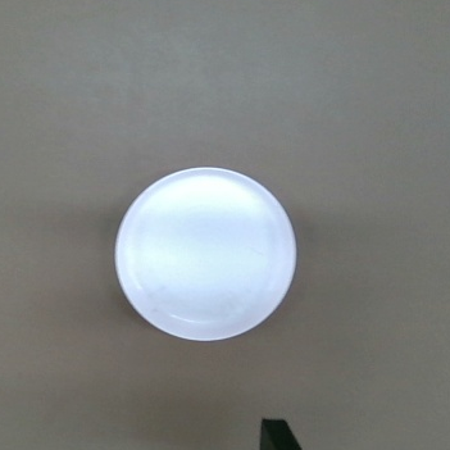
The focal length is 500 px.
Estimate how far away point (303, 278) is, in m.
0.528
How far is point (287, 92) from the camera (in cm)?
48.9
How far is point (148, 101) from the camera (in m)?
0.500
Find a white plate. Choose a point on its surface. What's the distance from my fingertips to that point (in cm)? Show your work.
Where the fingertips would meet: at (119, 430), depth ≈ 16.4 cm
White plate: at (207, 246), depth ≈ 51.9 cm
Ahead = object depth - fingertip depth = 51.9 - 16.4 = 35.5 cm
Right of the fingertips ≈ 6.8 cm
Down from the fingertips ≈ -6.3 cm
Straight-line distance = √(ahead² + right² + down²) = √(35.5² + 6.8² + (-6.3)²) = 36.7 cm
